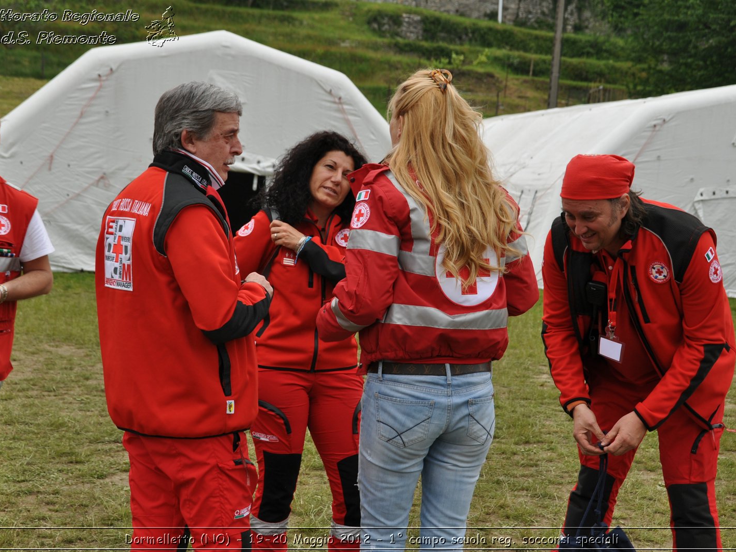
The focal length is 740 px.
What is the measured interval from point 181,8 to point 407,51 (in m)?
13.2

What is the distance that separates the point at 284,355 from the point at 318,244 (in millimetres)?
478

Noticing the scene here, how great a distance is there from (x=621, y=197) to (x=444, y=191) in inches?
27.9

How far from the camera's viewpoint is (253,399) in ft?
7.71

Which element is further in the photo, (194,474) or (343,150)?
(343,150)

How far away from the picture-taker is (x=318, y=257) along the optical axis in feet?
9.93

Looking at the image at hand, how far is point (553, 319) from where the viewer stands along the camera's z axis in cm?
298

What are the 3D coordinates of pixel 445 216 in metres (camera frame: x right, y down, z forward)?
(0.23, -0.18, 2.25)

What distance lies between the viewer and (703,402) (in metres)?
2.67

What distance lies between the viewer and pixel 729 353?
2.72 m

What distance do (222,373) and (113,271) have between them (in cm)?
45

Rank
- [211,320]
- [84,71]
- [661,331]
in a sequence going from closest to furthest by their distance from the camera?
[211,320]
[661,331]
[84,71]

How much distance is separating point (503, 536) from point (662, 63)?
109 feet

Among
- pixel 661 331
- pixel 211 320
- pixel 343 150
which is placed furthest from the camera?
pixel 343 150

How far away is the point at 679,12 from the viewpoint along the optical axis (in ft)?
99.7

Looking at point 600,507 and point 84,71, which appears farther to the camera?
point 84,71

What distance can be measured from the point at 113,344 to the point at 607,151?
1037 cm

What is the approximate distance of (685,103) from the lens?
11853 mm

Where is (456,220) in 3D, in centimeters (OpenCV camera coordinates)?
(27, -17, 224)

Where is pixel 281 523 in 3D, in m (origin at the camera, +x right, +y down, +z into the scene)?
(-0.35, 0.99, 2.98)

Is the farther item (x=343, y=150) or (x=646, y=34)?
(x=646, y=34)

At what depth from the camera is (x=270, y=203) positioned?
3.23 metres

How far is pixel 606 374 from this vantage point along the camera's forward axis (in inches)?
117
